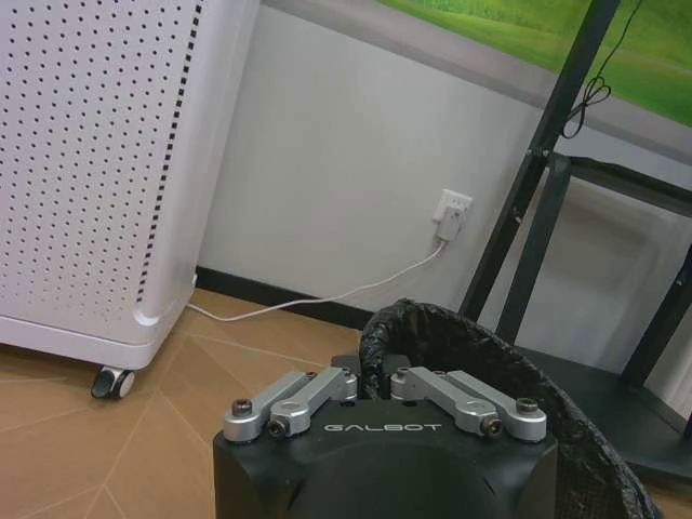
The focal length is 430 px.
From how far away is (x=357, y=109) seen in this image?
40.05 inches

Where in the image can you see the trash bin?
(487, 373)

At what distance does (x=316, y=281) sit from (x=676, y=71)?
41.29 inches

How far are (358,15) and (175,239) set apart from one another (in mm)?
681

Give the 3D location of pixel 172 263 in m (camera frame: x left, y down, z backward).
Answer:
(0.262, -0.003, -0.637)

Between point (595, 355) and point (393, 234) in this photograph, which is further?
point (595, 355)

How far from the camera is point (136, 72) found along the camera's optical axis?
0.52 m

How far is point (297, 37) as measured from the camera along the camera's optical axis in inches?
37.65

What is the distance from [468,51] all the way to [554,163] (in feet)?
1.15

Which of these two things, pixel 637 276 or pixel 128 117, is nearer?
pixel 128 117

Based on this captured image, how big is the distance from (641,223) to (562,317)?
13.20 inches

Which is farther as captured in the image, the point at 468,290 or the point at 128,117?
the point at 468,290

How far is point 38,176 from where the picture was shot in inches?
21.44

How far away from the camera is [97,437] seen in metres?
0.58

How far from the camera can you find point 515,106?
3.434 ft

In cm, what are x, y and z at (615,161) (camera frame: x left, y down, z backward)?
(-70.3, -27.2, -110.9)

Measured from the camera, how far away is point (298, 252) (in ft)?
3.66

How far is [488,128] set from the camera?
105.7cm
